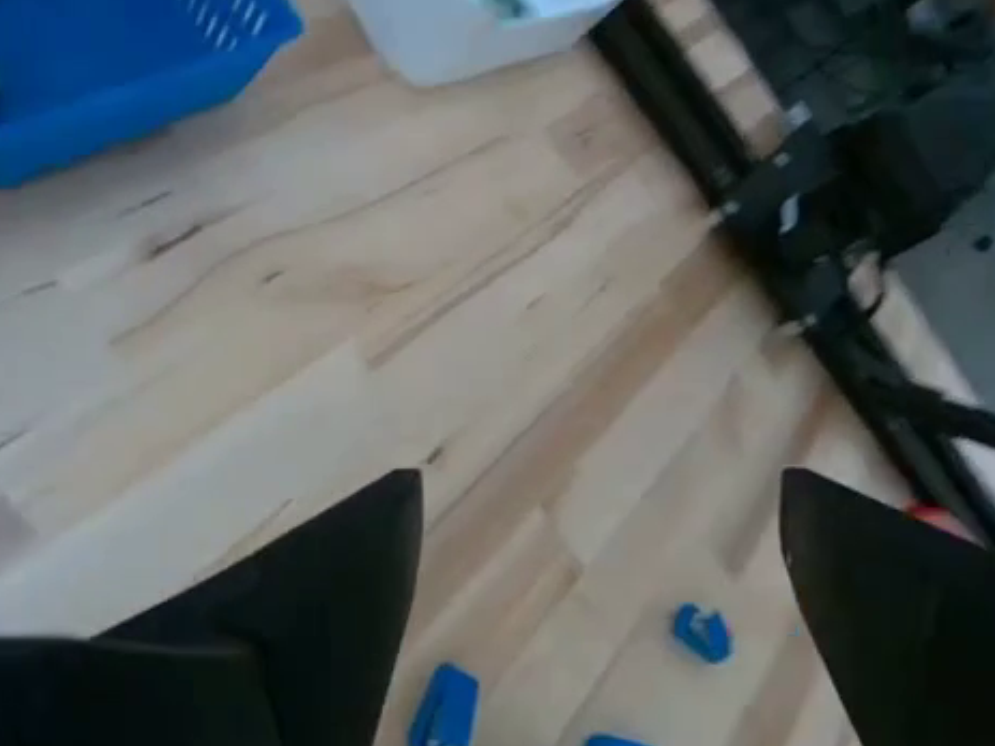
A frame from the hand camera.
Up or down in the image to point at the white bin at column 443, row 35? Answer: up
Estimate how far the white bin sits to the left or right of the gripper tips. In cm, please. Round it. Write numbers in words. Answer: left seven centimetres
With 22 centimetres more along my pointing direction, would I still be short of the white bin? Answer yes or no. Answer: yes
